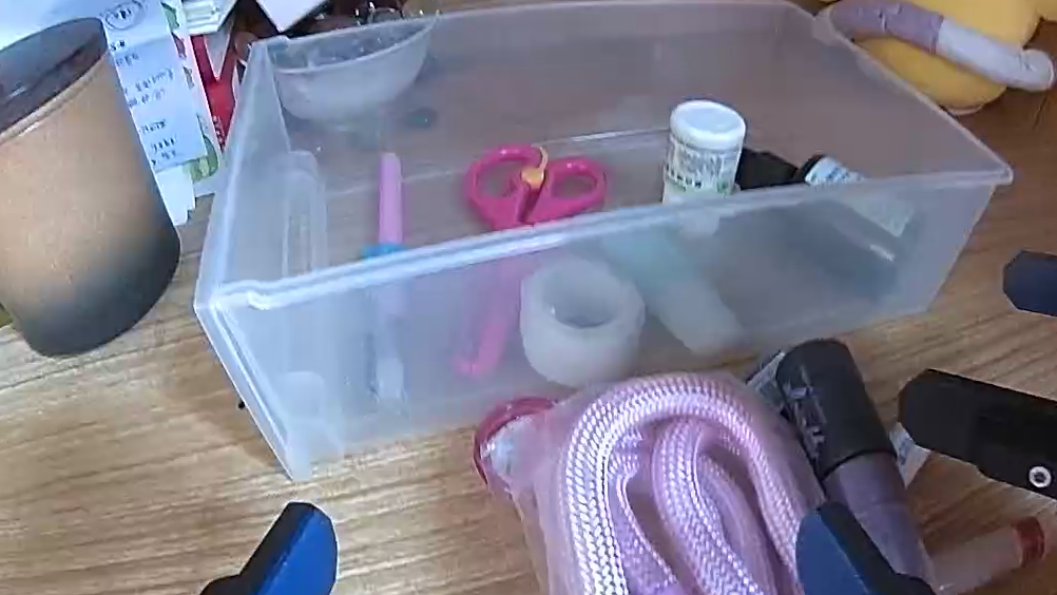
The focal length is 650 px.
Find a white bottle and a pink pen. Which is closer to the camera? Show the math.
White bottle: at (703, 152), depth ~ 22.9 cm
Pink pen: at (389, 215), depth ~ 25.5 cm
Depths: 22.9 < 25.5
Answer: white bottle
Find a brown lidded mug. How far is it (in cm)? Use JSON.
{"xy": [41, 184], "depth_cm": 16.0}
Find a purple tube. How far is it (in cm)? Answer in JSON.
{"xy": [859, 468], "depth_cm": 15.4}
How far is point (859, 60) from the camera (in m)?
0.246
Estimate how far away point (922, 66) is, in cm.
32.8
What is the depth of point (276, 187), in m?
0.222
